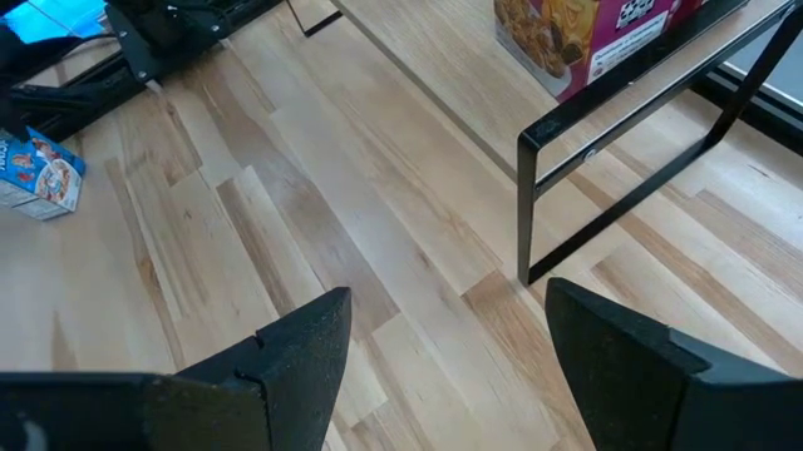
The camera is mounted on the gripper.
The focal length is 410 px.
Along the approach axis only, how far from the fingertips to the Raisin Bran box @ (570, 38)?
approx. 8.4 centimetres
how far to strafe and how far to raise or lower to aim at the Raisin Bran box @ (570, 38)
right: 5.4 centimetres; up: 6.9 centimetres
